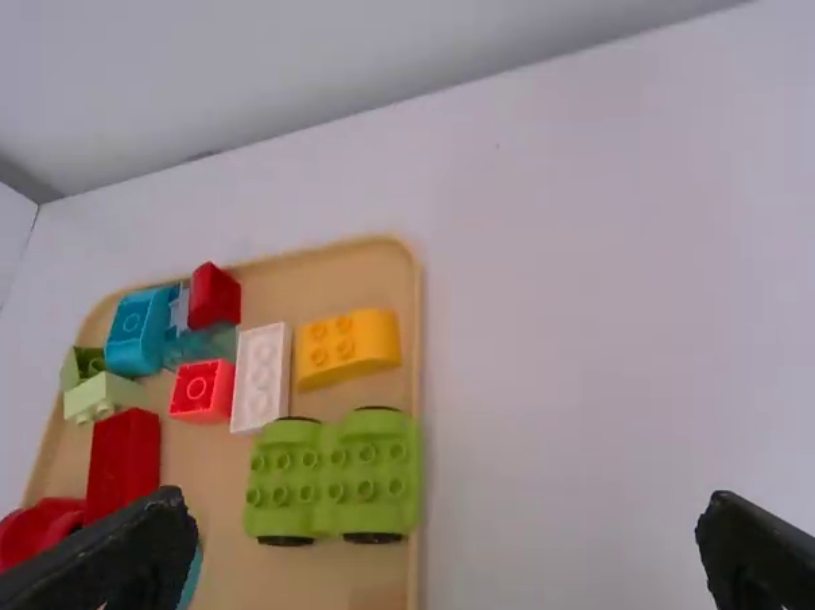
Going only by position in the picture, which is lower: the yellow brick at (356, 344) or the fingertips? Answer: The fingertips are lower in the picture.
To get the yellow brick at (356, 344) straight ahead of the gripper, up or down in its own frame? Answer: Shift down.
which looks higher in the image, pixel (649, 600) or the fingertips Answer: The fingertips are higher in the image.
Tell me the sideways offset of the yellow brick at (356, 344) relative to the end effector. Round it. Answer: Close to 5 cm to the left.
